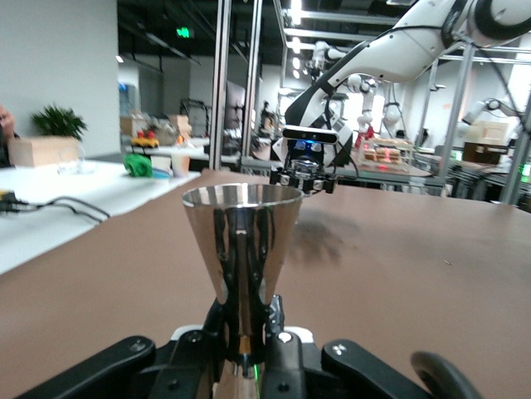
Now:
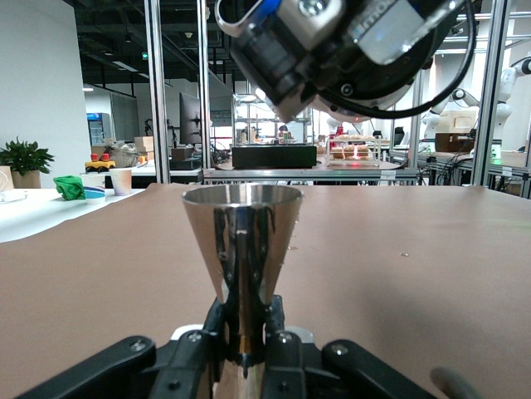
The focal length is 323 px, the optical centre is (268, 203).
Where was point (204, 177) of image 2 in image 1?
[242, 165]
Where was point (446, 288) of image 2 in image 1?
[489, 295]
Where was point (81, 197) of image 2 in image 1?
[146, 176]
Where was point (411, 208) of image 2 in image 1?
[447, 220]
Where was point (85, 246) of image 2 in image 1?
[182, 225]
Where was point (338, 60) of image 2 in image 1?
moved
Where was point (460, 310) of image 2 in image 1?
[501, 312]
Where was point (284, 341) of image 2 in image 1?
on the gripper
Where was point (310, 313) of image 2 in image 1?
[387, 301]
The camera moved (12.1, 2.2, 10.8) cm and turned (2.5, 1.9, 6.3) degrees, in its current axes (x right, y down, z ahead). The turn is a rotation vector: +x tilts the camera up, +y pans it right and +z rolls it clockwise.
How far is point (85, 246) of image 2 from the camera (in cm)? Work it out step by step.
Match in image 1: (182, 225)
Lens distortion: small
Corrected for the turn = (182, 225) rotated by (-2.5, -1.9, -6.3) degrees = (174, 250)
Shift in x = 174 - 85 = 89 px
Pixels from centre = 174 - 268 = -94 px
Depth = (focal length × move right - pixels from centre × move ahead) / shift = (323 × 12.1 - (-94) × 10.8) / 89 = (3908.3 - (-1015.2)) / 89 = 4923.5 / 89 = 55.3 cm
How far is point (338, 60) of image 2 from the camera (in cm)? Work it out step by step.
Match in image 1: it moved, so can't triangulate
Depth by eye ≈ 21.0 cm
